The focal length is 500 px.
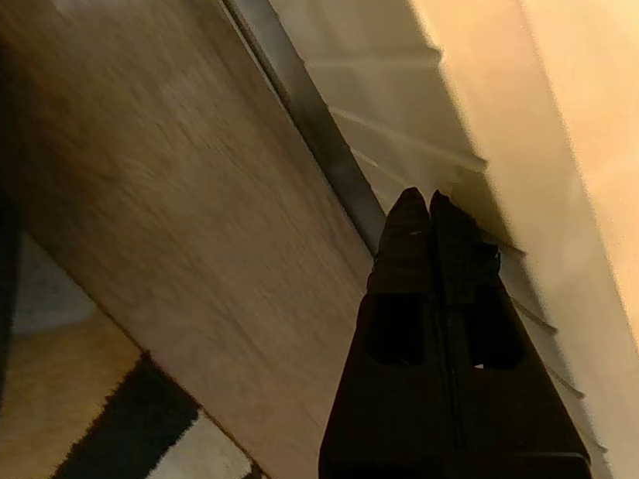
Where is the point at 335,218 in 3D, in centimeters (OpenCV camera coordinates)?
(1.9, -2.2, 53.0)

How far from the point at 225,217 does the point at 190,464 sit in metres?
0.289

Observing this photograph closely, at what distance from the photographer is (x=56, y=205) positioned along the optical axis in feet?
1.559

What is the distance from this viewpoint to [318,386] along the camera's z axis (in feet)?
1.925

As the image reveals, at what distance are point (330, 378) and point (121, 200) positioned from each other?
0.296m

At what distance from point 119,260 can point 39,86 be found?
0.164 meters

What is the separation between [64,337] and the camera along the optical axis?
20.13 inches

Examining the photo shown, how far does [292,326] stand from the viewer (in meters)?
0.557

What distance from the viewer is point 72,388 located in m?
0.528

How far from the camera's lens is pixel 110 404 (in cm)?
54.1

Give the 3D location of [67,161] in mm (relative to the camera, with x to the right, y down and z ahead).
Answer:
(-218, -69, 467)

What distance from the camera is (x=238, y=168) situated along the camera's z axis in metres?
0.496

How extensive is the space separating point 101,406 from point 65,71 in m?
0.326

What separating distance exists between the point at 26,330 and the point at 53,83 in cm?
22.8

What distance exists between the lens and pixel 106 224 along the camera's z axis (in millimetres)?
488

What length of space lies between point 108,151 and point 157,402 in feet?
0.864

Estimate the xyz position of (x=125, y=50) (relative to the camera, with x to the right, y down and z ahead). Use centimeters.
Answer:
(-16.4, -16.2, 44.9)

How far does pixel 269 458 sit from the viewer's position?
60.1 centimetres
